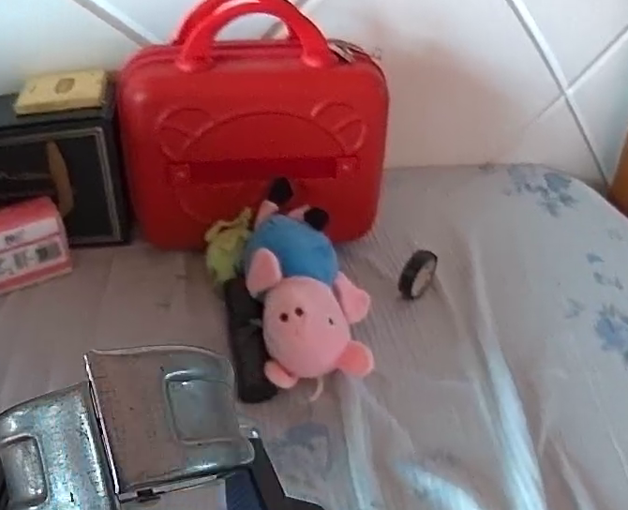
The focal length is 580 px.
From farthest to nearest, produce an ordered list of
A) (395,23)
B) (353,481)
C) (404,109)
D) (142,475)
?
1. (404,109)
2. (395,23)
3. (353,481)
4. (142,475)

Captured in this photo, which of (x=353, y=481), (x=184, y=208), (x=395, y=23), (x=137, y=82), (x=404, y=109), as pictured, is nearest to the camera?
(x=353, y=481)

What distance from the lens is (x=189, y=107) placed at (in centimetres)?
56.6

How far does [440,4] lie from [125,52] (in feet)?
1.465

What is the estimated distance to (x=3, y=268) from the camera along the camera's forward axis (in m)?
0.588

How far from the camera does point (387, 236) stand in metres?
0.768

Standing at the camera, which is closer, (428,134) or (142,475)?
(142,475)

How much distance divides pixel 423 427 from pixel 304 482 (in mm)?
132

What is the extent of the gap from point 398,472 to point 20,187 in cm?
52.0

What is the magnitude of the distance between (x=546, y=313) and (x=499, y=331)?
8.7 centimetres

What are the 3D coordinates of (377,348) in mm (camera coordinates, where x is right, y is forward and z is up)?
(70, 613, -97)

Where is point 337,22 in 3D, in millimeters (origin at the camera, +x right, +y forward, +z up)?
(48, 743, 313)

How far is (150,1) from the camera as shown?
65.1 cm

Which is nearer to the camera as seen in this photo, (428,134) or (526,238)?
(526,238)

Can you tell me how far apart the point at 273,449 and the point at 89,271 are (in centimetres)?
32.3

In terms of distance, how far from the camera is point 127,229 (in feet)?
2.258

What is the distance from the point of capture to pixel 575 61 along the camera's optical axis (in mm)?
884

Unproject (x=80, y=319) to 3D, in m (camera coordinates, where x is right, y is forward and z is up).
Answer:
(-0.256, 0.592, -0.070)

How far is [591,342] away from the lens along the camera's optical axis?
0.655 metres

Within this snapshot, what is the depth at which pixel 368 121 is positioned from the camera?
62.0cm

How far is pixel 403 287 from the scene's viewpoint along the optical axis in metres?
0.664

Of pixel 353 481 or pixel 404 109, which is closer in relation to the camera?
pixel 353 481

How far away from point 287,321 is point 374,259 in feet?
0.841
